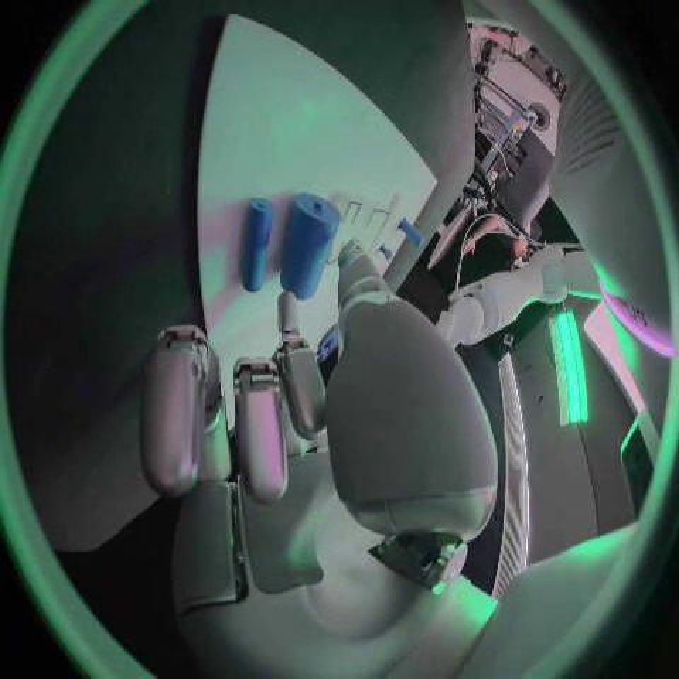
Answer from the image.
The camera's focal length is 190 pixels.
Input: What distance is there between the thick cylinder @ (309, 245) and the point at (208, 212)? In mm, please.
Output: Close to 62 mm.
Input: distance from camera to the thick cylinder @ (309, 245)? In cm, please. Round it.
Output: It's about 12 cm away.
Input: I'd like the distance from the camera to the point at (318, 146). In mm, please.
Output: 98 mm.
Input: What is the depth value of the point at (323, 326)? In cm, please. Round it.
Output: I'd say 32 cm.
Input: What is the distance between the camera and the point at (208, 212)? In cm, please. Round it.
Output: About 8 cm from the camera.
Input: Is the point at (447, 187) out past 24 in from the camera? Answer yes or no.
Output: No.
